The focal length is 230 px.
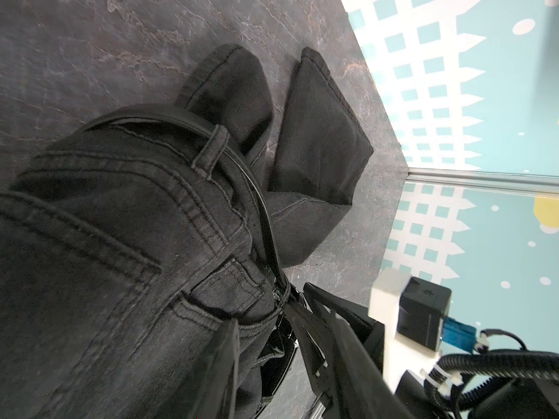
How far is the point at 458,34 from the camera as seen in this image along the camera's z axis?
346 mm

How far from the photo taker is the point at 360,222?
1.618ft

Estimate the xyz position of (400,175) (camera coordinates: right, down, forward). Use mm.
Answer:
(324, -86, 631)

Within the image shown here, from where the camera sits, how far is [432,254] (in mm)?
632

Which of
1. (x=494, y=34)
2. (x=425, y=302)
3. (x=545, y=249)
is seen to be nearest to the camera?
(x=425, y=302)

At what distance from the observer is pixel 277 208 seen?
0.811 ft

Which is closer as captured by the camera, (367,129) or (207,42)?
(207,42)

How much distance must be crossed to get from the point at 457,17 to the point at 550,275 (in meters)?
0.518

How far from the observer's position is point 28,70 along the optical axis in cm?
13.5

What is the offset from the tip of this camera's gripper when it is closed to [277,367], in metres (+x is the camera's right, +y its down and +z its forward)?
(-0.001, 0.128, 0.186)

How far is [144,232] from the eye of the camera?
0.376ft

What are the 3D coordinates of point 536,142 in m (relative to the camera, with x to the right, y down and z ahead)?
(0.509, -0.125, 0.464)

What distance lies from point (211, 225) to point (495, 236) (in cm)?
70.1

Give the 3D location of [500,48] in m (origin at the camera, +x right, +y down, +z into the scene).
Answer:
(0.326, -0.222, 0.342)

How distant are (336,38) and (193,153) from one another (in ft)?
1.042

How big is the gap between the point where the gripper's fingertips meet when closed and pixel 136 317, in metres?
0.075

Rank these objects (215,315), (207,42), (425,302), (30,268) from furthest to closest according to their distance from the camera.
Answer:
1. (207,42)
2. (215,315)
3. (425,302)
4. (30,268)

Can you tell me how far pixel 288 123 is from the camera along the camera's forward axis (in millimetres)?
292

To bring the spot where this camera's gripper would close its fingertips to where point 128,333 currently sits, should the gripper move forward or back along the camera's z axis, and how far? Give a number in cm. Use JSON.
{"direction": "forward", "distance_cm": 2.0}

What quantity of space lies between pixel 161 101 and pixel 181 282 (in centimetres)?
13.6

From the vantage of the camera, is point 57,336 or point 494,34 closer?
point 57,336

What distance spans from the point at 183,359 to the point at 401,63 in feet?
1.704

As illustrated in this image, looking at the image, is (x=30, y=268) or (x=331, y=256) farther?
(x=331, y=256)

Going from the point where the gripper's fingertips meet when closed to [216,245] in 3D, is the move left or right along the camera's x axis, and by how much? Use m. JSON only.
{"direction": "left", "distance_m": 0.041}

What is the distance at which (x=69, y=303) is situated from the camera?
0.092 metres

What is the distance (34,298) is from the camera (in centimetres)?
8.5
